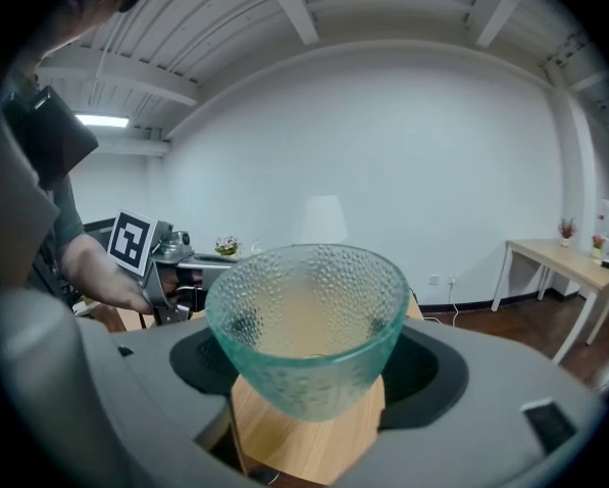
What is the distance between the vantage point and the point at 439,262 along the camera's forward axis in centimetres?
108.1

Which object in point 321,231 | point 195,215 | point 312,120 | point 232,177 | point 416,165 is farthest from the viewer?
point 195,215

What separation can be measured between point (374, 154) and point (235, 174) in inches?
55.57

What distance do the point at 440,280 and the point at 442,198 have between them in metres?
0.734

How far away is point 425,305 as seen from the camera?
1190mm

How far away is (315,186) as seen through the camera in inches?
50.37

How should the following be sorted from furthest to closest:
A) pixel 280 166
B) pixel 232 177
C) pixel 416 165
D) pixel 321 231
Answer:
pixel 232 177, pixel 280 166, pixel 416 165, pixel 321 231

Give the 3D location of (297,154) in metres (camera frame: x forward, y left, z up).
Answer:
(1.244, 0.068, 0.790)

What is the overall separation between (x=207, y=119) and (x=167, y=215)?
1.894 m

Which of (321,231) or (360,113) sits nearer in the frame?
(321,231)

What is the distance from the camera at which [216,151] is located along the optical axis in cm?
153.1

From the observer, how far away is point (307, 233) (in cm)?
53.5

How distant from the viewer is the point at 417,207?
1.036 metres

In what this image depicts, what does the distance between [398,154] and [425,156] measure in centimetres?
22.5

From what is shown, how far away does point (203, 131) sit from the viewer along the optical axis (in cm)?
151.7

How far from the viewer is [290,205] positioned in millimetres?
1419

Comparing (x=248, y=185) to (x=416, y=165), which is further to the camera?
(x=248, y=185)

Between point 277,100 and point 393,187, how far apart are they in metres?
1.320

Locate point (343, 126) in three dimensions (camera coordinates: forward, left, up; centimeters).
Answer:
(103.2, -30.8, 95.3)

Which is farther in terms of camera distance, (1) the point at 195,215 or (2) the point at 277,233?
(1) the point at 195,215

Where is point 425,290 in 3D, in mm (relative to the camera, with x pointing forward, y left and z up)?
(1185, -1129, -448)

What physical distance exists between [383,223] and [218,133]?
2.034m

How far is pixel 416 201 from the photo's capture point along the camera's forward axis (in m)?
1.026
